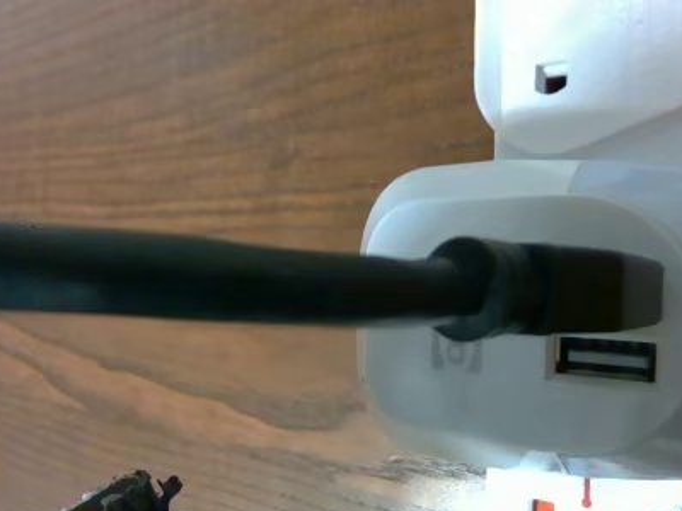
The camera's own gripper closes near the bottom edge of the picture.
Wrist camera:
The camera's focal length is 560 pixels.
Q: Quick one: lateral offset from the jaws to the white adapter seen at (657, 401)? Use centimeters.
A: 3.1 centimeters to the right.
